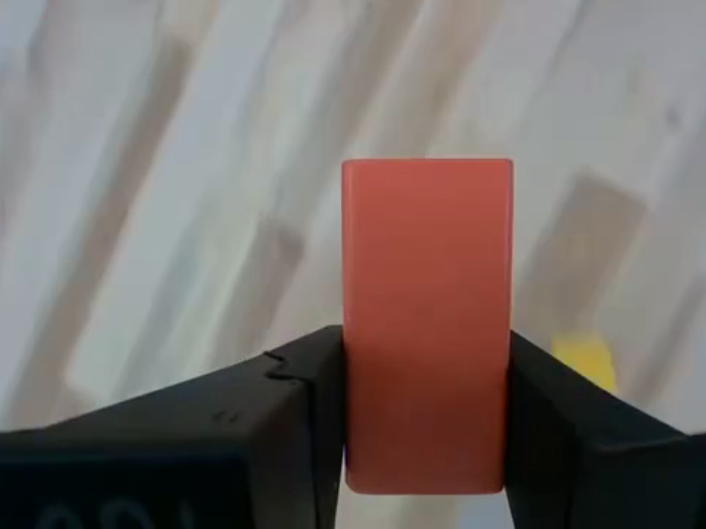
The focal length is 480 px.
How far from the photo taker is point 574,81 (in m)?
0.282

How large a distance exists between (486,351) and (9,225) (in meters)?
0.413

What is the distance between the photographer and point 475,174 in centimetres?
8.7

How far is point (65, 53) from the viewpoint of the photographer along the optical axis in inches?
14.15

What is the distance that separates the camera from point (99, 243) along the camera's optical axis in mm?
360

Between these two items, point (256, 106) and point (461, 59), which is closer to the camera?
point (461, 59)

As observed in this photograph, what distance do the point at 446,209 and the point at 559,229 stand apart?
228 mm

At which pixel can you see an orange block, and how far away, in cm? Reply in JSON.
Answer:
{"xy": [427, 324], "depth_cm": 8.9}

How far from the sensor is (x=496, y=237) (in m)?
0.087

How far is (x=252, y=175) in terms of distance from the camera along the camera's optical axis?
33.1 cm

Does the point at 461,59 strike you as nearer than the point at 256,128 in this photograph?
Yes

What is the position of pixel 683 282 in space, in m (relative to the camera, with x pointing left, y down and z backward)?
(-0.195, 0.011, -0.273)

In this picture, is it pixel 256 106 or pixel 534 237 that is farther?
pixel 256 106

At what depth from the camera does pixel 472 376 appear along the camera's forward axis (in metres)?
0.088

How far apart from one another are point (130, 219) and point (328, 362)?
0.317 metres

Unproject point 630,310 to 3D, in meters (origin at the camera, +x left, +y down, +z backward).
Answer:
(-0.167, 0.028, -0.280)

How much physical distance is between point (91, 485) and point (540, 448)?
0.198ft

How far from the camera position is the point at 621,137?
10.92 inches
